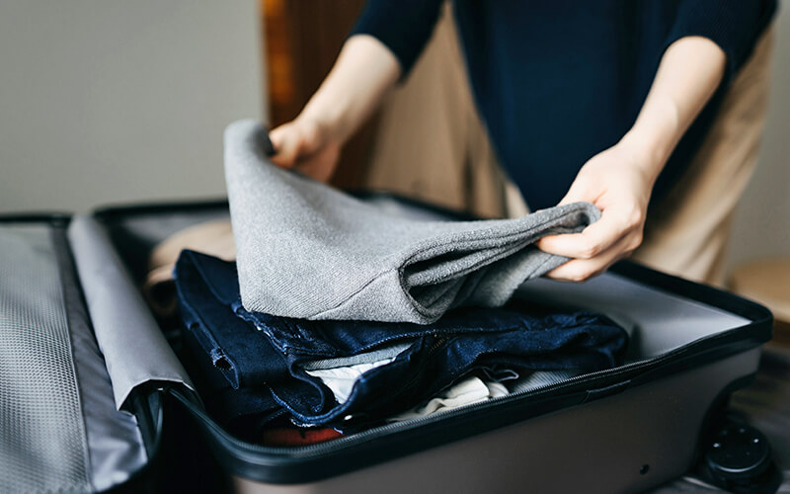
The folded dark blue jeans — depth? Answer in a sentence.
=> The folded dark blue jeans is at a depth of 75.3cm.
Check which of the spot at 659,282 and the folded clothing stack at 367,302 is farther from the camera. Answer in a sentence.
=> Depth comparison of the spot at 659,282 and the folded clothing stack at 367,302: the farther is the spot at 659,282.
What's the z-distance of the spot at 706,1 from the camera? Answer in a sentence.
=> The spot at 706,1 sits 101.8cm from the camera.
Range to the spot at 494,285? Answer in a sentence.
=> The estimated depth of the spot at 494,285 from the camera is 83.6cm.
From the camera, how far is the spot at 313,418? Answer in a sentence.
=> Looking through the camera, the spot at 313,418 is about 69.7cm away.
